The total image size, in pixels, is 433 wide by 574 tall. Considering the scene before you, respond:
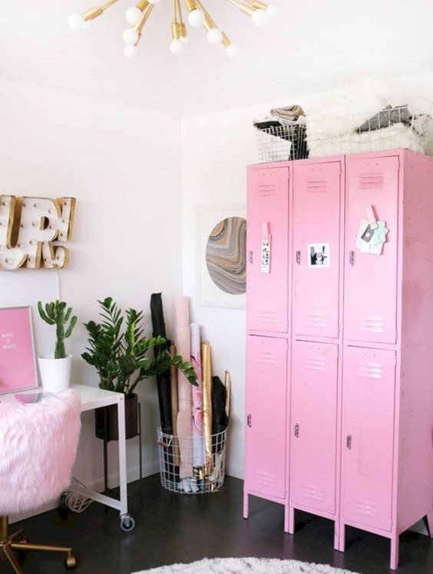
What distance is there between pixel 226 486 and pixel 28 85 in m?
2.75

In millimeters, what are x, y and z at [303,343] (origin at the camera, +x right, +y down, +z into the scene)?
(463, 302, 3303)

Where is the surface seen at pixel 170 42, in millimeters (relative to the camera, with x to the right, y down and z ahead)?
(-267, -1403, 3576)

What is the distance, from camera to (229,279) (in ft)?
13.8

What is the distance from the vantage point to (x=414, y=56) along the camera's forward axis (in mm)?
3229

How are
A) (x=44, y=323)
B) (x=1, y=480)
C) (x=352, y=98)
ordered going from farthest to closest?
(x=44, y=323) → (x=352, y=98) → (x=1, y=480)

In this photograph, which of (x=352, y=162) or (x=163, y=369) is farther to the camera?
(x=163, y=369)

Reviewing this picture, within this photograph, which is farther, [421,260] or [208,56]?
[208,56]

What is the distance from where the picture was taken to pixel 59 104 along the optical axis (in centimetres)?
367

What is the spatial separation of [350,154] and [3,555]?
8.45 feet

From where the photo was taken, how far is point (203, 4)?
3.13 metres

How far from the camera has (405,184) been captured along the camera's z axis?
2957mm

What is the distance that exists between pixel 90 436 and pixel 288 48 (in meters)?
2.59

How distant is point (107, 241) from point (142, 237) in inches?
12.5

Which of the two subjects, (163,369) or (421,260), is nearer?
(421,260)

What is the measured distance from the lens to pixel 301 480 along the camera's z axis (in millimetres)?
3334

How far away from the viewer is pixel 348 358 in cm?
314

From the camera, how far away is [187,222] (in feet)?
14.7

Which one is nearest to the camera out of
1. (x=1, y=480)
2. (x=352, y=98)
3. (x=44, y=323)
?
(x=1, y=480)

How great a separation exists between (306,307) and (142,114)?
6.01ft

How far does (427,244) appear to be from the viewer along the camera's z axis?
3.13 m

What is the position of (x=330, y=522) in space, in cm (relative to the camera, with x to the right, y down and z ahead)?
(65, 133, 353)

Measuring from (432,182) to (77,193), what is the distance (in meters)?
2.05
